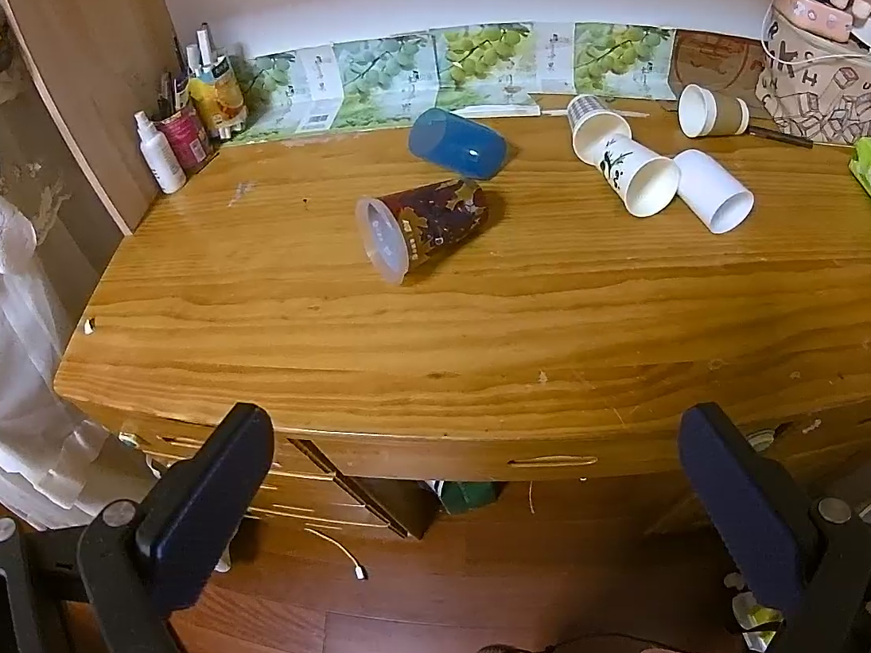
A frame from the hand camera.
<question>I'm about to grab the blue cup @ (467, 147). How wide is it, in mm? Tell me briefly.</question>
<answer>I'd put it at 66 mm.</answer>
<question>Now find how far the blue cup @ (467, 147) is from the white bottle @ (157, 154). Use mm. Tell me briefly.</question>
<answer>Somewhere around 442 mm.</answer>
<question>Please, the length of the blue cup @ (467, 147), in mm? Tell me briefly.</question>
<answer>It comes to about 117 mm.</answer>
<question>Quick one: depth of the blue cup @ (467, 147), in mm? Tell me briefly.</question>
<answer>Estimated at 550 mm.</answer>
